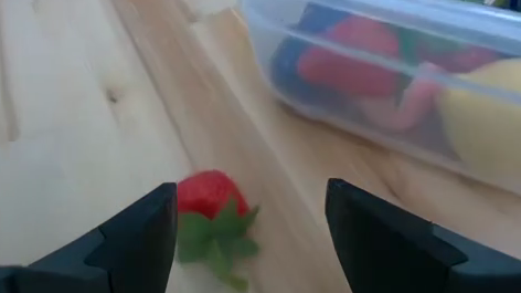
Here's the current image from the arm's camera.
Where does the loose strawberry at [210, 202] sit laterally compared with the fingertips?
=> left 1.2 centimetres
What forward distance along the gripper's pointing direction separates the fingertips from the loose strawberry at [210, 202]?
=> 0.8 centimetres
